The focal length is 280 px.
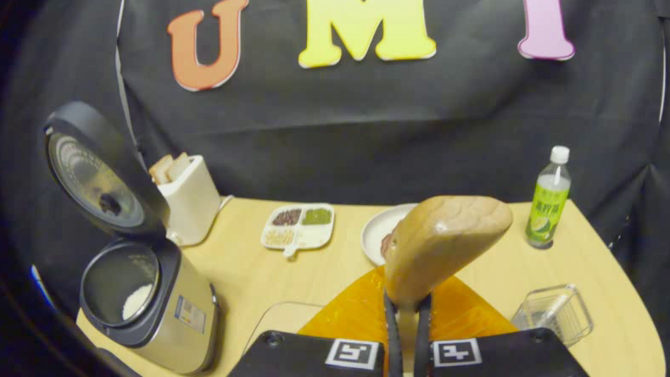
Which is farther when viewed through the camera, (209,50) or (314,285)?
(209,50)

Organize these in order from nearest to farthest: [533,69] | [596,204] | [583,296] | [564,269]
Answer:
1. [583,296]
2. [564,269]
3. [533,69]
4. [596,204]

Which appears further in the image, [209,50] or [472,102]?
[209,50]

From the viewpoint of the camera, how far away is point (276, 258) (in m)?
0.526

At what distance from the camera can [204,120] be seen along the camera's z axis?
2.479 feet

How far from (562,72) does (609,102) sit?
0.195 metres

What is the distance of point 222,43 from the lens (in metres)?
0.634

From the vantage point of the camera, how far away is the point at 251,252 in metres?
0.551

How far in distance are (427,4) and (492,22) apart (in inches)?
6.79

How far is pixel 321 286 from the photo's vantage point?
44.8 cm

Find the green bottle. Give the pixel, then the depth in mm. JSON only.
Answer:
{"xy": [547, 200], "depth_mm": 351}

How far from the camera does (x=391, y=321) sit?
9.3 cm

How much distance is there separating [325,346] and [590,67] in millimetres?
855

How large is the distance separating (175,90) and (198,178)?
0.367 meters

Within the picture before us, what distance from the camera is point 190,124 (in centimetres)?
76.3

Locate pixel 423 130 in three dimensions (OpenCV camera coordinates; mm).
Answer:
(223, -169, 651)

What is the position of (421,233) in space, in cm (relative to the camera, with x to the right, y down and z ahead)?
(2.5, 1.6, 7.9)

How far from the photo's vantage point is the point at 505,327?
74 mm
